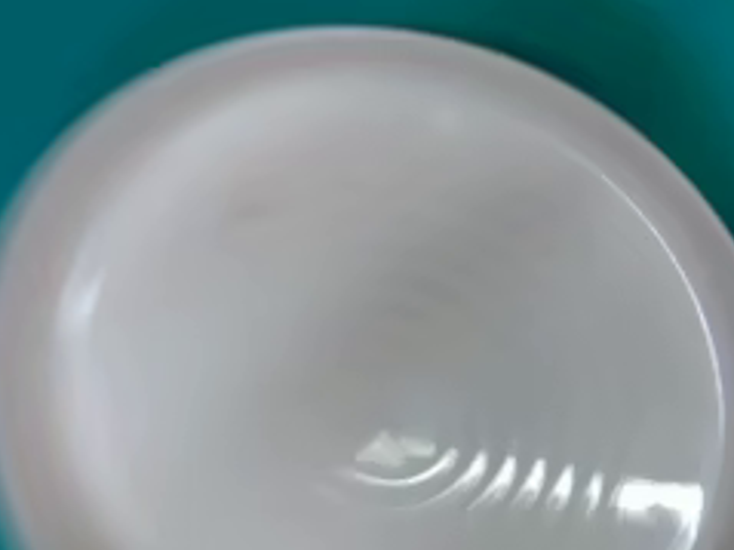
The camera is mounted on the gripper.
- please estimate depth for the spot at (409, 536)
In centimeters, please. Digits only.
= 25.0
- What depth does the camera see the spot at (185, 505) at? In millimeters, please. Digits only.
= 254
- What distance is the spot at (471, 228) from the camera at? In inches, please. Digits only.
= 9.0
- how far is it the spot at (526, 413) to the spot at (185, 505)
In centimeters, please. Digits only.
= 8.7
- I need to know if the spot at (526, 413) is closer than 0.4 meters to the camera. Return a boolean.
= True
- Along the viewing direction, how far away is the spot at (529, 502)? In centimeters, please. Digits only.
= 24.1
